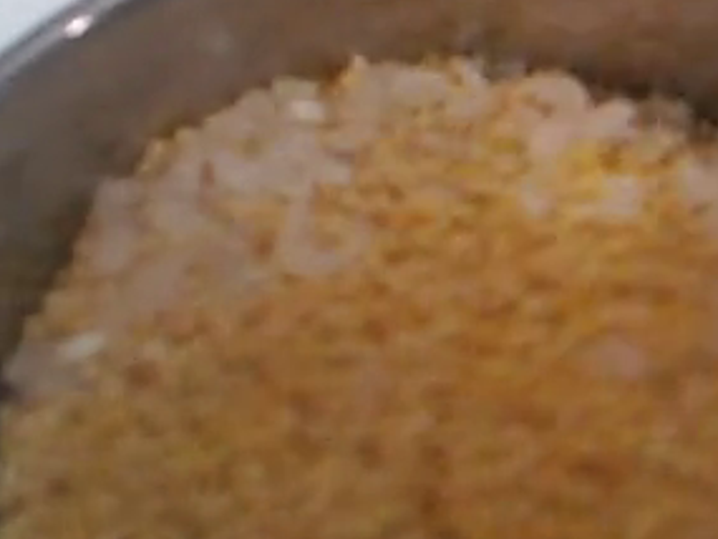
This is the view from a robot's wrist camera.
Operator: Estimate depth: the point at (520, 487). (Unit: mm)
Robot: I'd estimate 87 mm.
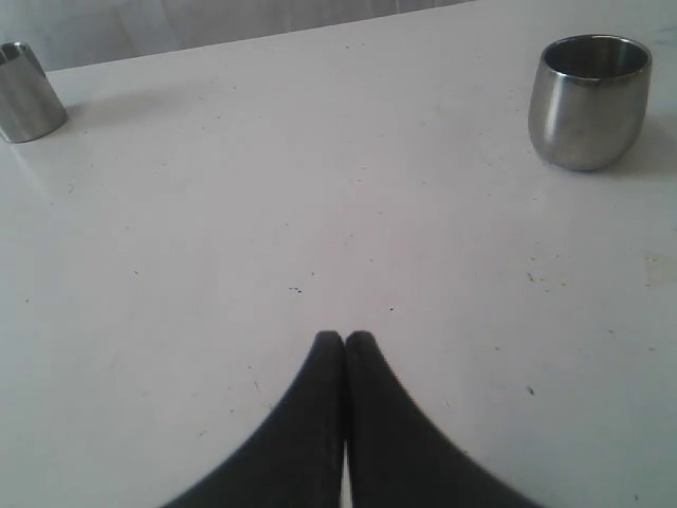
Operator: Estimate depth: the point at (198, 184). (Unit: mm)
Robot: I'd estimate 433 mm.
